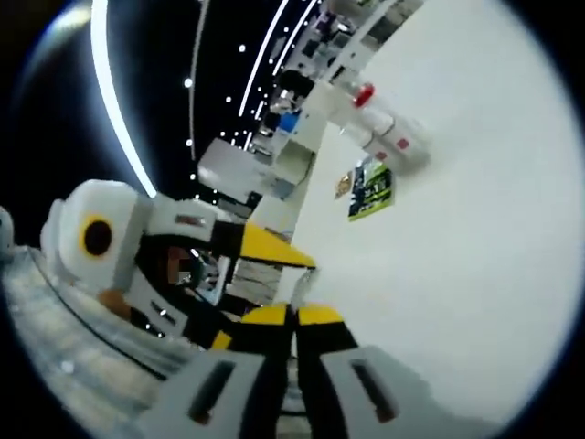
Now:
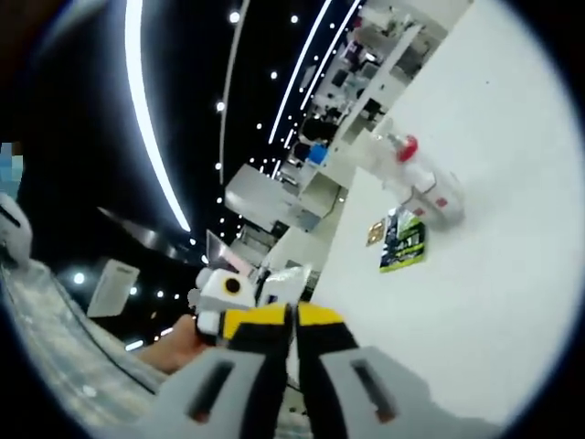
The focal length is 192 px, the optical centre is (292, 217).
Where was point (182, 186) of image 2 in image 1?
[154, 167]
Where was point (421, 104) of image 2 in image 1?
[389, 66]
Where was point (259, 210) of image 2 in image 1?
[232, 183]
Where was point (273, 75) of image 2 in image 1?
[241, 48]
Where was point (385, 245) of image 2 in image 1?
[353, 195]
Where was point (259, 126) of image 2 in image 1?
[228, 99]
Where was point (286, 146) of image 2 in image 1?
[257, 118]
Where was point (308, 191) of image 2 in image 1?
[281, 160]
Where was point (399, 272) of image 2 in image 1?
[367, 219]
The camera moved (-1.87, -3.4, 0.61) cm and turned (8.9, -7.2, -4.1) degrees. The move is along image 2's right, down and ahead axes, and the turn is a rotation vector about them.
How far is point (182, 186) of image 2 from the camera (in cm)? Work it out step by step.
Match in image 1: (154, 167)
Lens distortion: too large to triangulate
Depth by eye: about 329.8 cm
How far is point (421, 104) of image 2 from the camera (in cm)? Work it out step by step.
Match in image 1: (389, 66)
Lens distortion: too large to triangulate
Depth by eye: about 45.0 cm
